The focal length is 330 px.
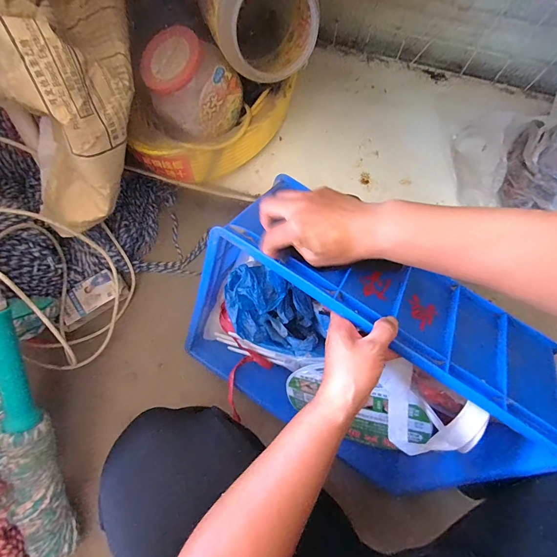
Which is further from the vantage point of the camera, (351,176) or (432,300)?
(351,176)

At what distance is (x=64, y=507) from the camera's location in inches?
23.05

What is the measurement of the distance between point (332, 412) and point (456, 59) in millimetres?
742

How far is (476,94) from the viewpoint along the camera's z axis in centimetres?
68.3

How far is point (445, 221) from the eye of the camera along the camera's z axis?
28.2 centimetres

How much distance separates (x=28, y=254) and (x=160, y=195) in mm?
294

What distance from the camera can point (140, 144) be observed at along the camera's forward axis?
1.852 ft

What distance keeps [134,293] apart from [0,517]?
0.448 meters

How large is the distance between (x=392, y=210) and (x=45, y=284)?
23.97 inches

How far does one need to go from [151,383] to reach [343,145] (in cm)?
63.0

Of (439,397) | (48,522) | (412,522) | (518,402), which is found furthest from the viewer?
(412,522)

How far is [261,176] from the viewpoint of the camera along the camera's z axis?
2.110 feet

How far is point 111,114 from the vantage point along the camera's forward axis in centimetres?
44.5

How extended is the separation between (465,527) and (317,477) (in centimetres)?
26.6

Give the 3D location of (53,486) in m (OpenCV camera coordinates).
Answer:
(-0.374, 0.346, 0.550)

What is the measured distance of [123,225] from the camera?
0.688 meters

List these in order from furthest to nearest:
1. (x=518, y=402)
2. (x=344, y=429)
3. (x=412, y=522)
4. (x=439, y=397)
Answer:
1. (x=412, y=522)
2. (x=439, y=397)
3. (x=518, y=402)
4. (x=344, y=429)

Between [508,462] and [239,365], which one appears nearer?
[508,462]

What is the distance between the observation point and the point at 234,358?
0.625 m

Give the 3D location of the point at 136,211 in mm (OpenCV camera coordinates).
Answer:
(-316, -150, 739)

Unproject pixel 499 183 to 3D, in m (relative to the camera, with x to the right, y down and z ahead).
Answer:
(0.375, -0.161, 0.562)

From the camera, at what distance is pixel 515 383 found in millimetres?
375

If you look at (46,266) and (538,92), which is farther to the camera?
(538,92)
